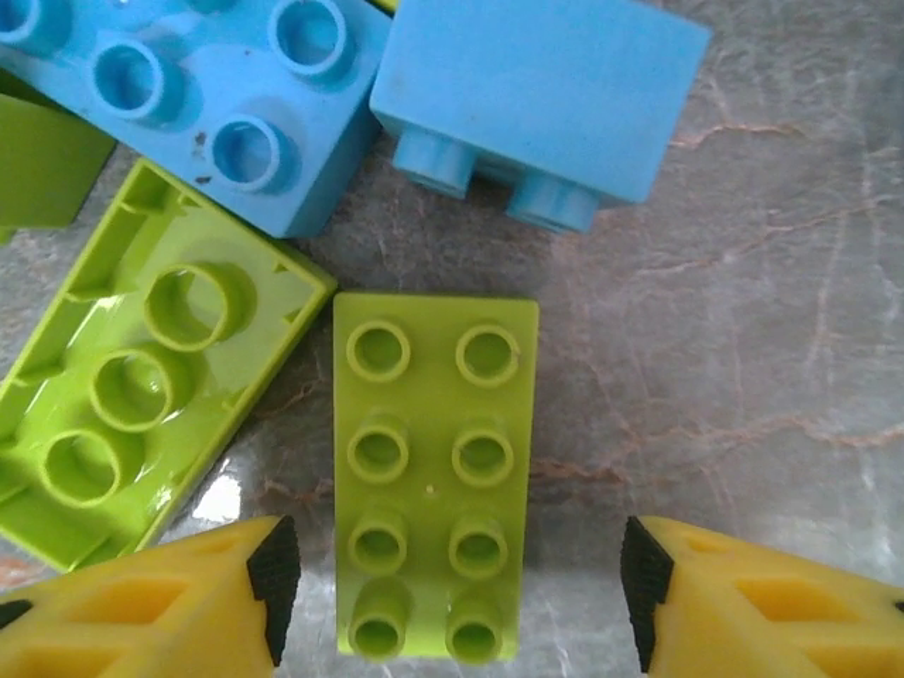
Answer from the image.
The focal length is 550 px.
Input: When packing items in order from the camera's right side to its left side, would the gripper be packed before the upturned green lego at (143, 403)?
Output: yes
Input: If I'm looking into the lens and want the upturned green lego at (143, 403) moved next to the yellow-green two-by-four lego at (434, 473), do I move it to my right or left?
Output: left
